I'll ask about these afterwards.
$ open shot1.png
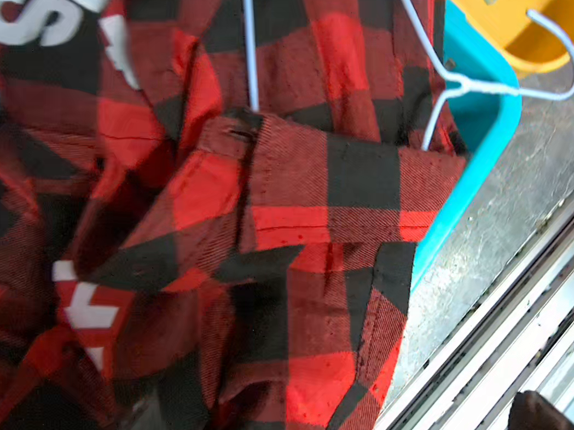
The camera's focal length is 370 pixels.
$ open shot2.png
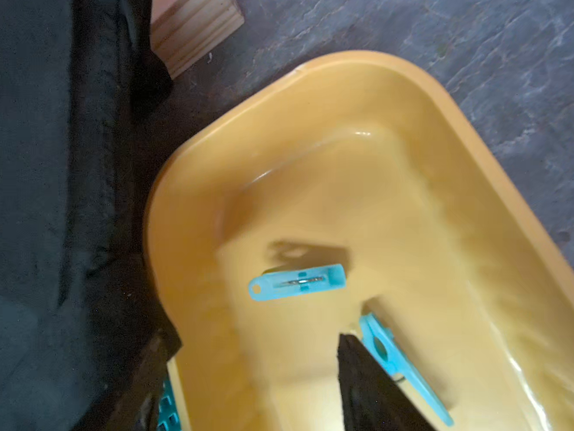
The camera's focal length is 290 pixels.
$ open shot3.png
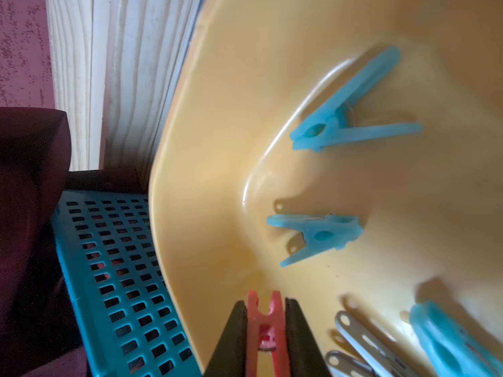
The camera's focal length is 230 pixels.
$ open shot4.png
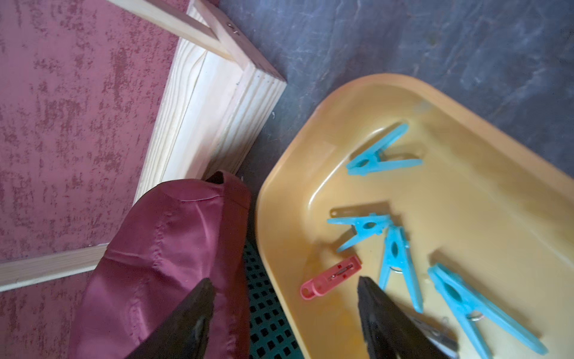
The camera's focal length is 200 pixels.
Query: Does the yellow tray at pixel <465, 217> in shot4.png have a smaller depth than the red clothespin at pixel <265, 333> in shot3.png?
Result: no
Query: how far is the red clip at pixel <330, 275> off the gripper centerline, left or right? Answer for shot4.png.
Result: right 4 centimetres
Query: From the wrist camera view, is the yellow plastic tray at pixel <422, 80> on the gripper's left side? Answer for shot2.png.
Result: no
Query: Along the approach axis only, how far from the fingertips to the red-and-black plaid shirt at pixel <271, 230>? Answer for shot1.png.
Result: 7 centimetres
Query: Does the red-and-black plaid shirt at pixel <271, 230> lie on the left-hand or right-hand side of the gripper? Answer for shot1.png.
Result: left
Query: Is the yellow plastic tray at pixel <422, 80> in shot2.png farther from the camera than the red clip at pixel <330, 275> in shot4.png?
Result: no
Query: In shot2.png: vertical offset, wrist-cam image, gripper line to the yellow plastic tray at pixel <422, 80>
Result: up 7 centimetres
